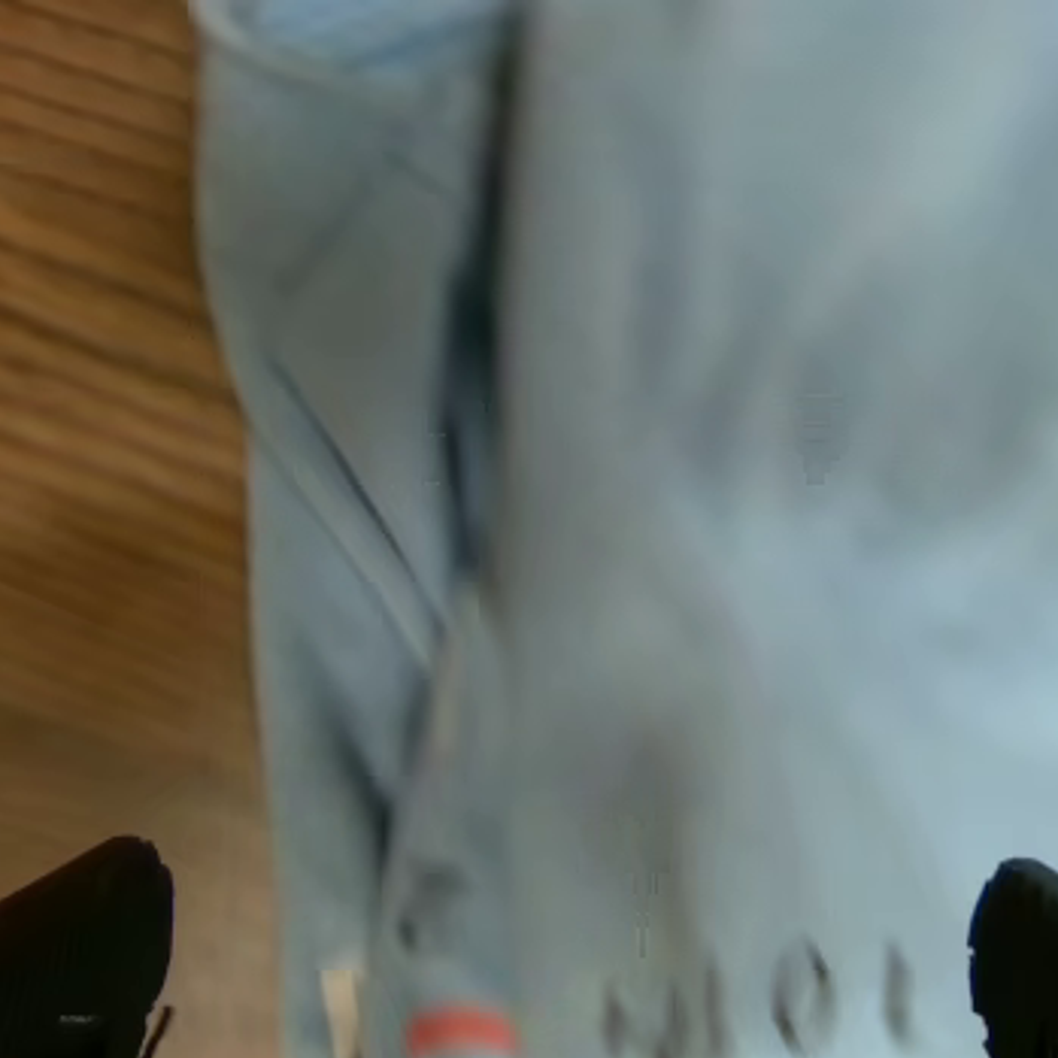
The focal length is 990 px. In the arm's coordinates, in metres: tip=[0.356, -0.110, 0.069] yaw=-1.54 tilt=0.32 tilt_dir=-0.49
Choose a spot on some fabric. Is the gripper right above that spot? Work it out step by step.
Fabric: at (889, 368)
Where the gripper would land: (506, 680)
Gap right in the image ~ 0.063 m
Gap up in the image ~ 0.051 m
Image right, in the arm's axes = (cos(yaw), sin(yaw)) = (cos(-1.54), sin(-1.54)) = (0.031, -1.000)
Image up, in the arm's axes = (-sin(yaw), cos(yaw)) = (1.000, 0.031)
Move = gap right * image right + gap up * image up = 0.063 * (0.031, -1.000) + 0.051 * (1.000, 0.031) = (0.053, -0.061) m
New position = tip + move = (0.356, -0.110) + (0.053, -0.061) = (0.409, -0.171) m
Length of the move = sqrt(0.053**2 + (-0.061)**2) = 0.081 m
Lined up (within 0.02 m)? 0.081 >= 0.02, so no
